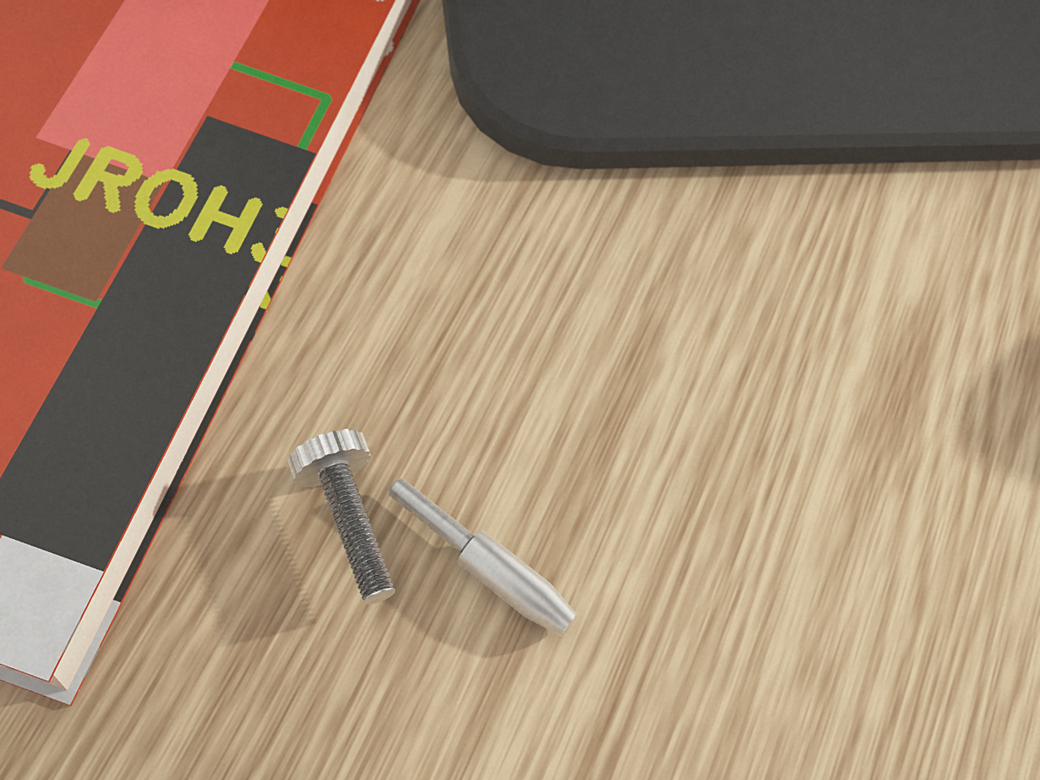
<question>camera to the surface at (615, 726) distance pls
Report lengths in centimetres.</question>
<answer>21.8</answer>
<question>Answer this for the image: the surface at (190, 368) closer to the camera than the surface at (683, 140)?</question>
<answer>yep</answer>
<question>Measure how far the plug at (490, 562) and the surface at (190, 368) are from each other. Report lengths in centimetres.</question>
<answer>6.2</answer>
